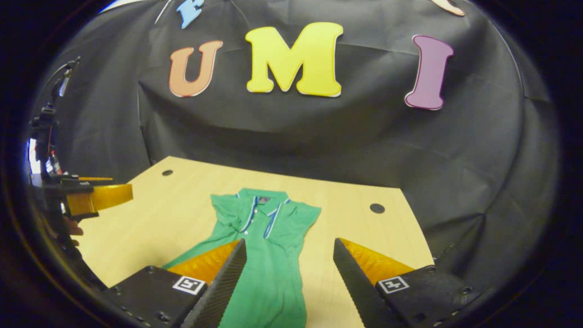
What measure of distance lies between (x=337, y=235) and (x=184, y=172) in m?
0.658

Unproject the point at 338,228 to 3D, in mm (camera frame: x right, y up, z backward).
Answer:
(131, -201, -457)

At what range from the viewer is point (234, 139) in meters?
0.733

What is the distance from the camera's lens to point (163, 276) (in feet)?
0.189

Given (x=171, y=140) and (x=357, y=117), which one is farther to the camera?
(x=171, y=140)

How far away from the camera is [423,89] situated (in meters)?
0.417

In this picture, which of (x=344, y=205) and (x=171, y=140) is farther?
(x=171, y=140)

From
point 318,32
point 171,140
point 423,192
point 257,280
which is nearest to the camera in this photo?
point 257,280

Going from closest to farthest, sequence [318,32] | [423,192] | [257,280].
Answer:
1. [257,280]
2. [318,32]
3. [423,192]

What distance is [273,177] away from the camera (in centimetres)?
70.0

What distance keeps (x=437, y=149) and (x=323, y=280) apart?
0.617 metres

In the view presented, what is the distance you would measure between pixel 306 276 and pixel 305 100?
0.585 metres

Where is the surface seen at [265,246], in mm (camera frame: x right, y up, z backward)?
(-61, -221, -380)

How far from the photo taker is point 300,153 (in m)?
0.696

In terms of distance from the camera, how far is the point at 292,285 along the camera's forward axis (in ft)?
0.937

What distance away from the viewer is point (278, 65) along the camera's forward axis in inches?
21.28

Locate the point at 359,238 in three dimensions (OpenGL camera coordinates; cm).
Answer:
(18.1, -22.5, -41.6)

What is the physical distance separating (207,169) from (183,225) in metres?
0.351

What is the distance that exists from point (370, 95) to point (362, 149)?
0.224 metres

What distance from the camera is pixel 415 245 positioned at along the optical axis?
0.364 metres

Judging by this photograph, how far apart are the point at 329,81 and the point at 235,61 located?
0.372m

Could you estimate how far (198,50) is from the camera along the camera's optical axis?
0.552 m
